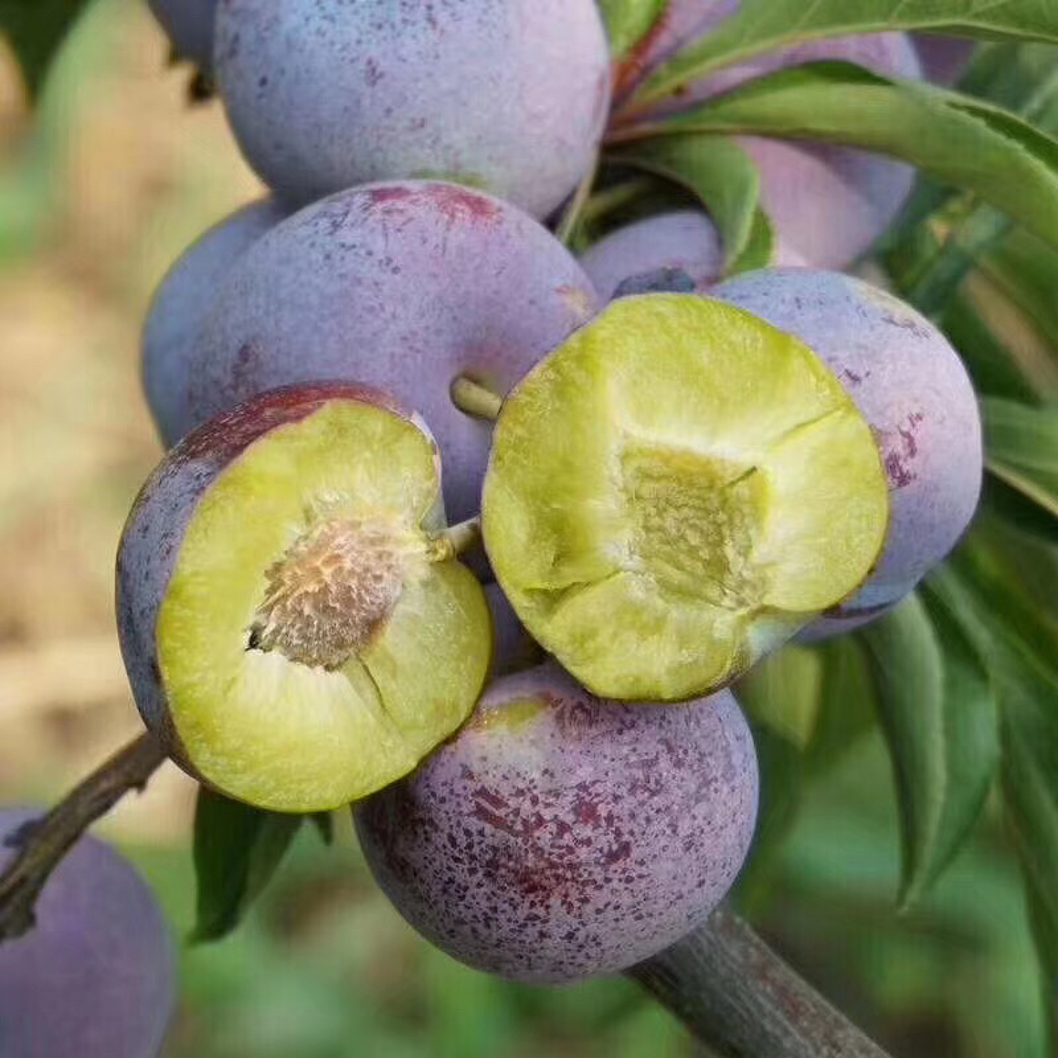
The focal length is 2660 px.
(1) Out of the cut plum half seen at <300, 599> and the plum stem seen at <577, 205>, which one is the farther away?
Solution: the plum stem
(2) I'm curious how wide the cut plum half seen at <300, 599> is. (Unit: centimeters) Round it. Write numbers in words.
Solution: five centimetres
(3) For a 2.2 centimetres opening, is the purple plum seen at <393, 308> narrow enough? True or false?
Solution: false
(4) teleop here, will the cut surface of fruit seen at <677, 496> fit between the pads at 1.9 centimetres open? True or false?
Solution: false
